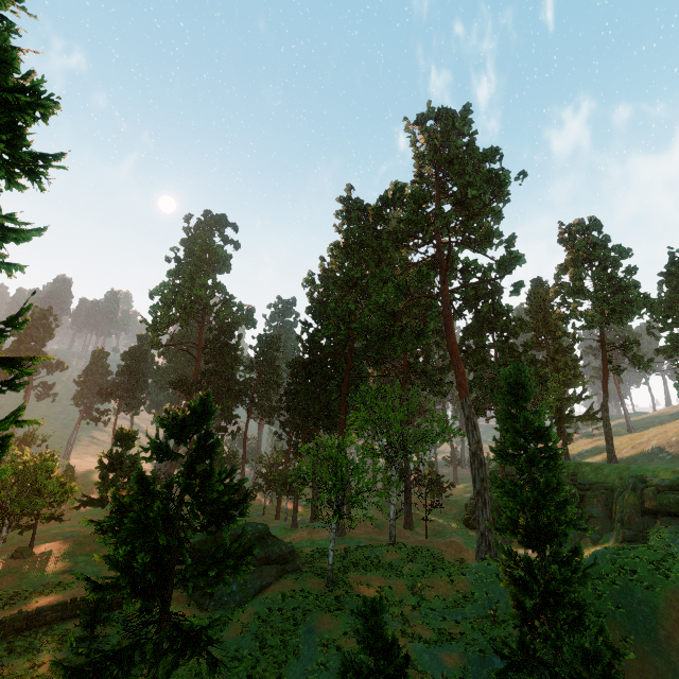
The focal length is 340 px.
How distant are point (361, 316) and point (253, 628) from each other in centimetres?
2878

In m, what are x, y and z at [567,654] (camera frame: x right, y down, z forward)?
(7.12, 9.84, 10.62)

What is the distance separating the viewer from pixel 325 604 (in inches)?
853

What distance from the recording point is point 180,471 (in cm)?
1744

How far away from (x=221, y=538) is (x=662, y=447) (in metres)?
58.8

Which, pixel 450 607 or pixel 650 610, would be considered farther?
pixel 450 607

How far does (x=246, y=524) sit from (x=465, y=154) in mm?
46531

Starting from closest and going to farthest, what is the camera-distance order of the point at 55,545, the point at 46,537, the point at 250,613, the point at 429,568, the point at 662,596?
the point at 662,596 < the point at 250,613 < the point at 429,568 < the point at 55,545 < the point at 46,537

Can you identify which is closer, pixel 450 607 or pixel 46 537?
pixel 450 607

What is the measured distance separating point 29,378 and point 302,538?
72.0 m

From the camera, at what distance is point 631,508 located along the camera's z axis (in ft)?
97.2

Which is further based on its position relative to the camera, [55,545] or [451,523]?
[451,523]

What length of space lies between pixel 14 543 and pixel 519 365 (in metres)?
51.1

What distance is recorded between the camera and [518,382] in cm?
2012

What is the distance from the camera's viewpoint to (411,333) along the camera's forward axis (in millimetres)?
34781

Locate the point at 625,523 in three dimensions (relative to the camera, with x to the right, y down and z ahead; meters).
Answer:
(24.05, 15.49, 28.56)

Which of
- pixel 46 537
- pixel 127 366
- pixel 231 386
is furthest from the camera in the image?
pixel 127 366

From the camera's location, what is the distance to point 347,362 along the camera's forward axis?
1703 inches

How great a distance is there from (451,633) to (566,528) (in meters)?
10.3

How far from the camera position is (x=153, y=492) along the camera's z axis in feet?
44.4

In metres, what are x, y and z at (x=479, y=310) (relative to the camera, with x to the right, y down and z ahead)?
(16.80, -3.51, 40.88)

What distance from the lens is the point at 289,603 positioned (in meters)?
22.0

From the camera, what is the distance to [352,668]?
11.9m
